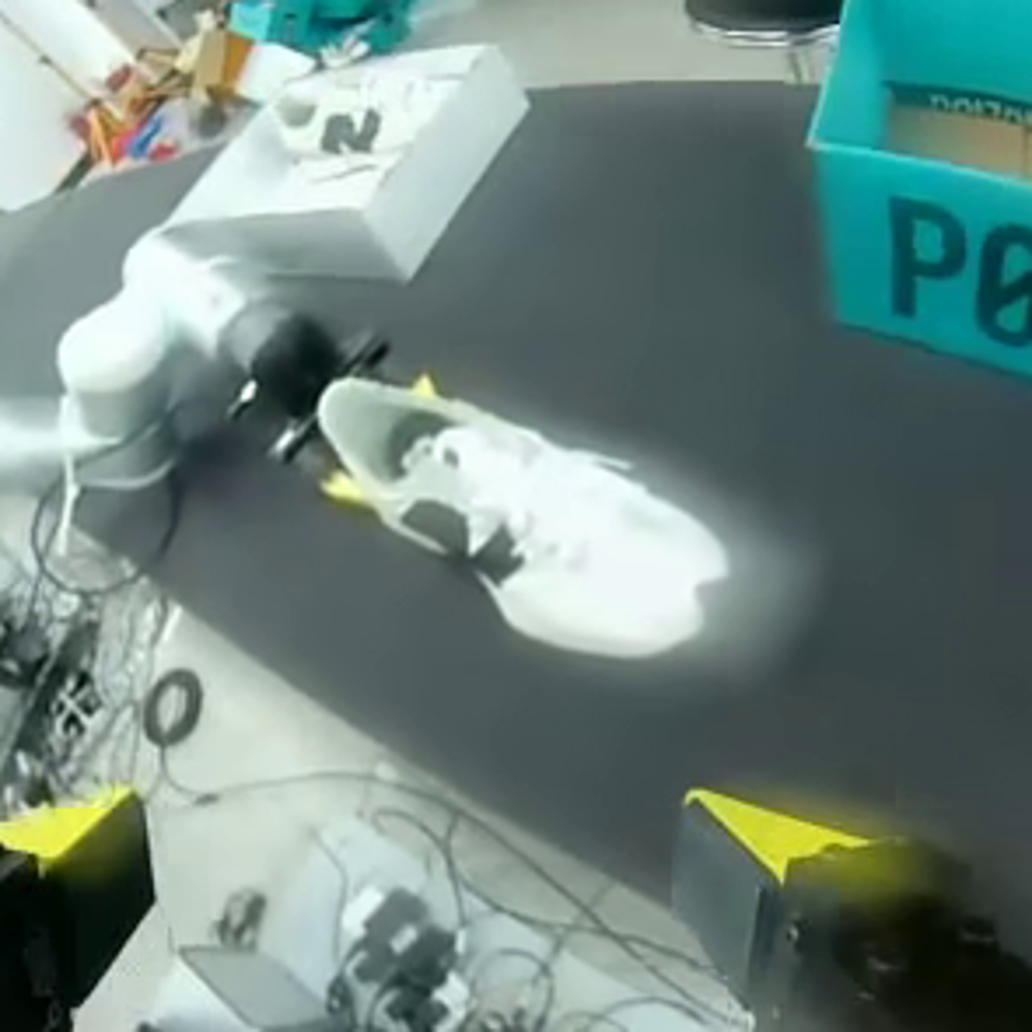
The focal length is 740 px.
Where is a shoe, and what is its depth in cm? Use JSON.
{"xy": [592, 564], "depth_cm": 40.3}
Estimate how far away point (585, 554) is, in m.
0.405
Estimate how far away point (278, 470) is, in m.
0.676
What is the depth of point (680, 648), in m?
0.424
